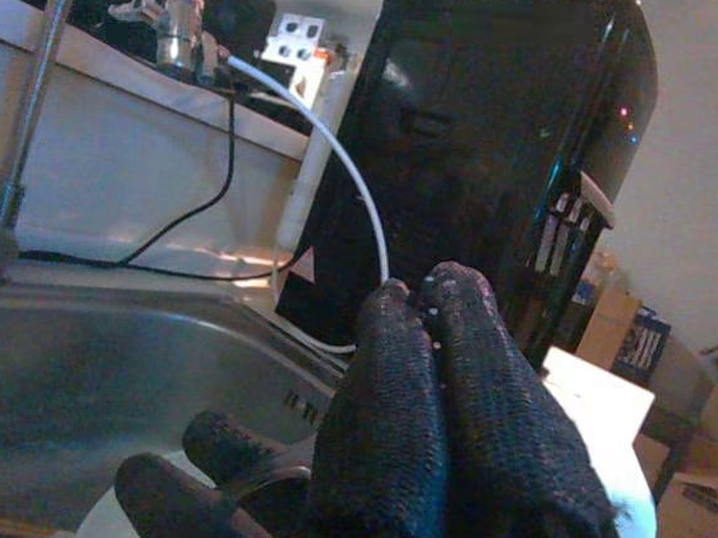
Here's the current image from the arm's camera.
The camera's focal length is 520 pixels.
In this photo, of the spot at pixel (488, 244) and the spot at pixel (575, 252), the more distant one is the spot at pixel (575, 252).
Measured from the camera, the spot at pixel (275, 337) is 59.2 centimeters away.
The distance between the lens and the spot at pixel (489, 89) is 50.6 centimeters.
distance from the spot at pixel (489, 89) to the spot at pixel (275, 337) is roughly 35.5 centimeters
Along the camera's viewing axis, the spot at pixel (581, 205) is 53.8 centimeters out.
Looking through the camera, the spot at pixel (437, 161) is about 53.8 centimeters away.
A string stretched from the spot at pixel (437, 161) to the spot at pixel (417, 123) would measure 5.2 centimeters.
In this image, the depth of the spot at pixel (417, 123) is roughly 55.5 centimeters.
